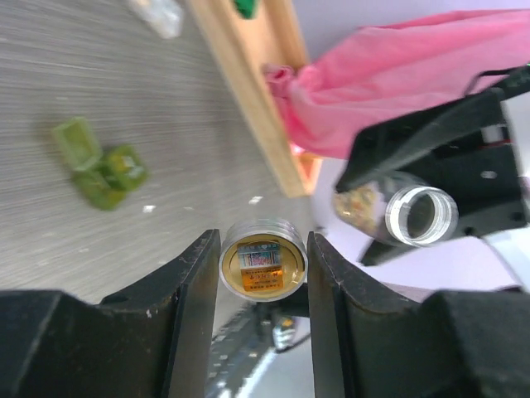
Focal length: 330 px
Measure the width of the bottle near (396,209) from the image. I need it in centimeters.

6.2 centimeters

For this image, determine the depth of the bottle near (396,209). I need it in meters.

0.193 meters

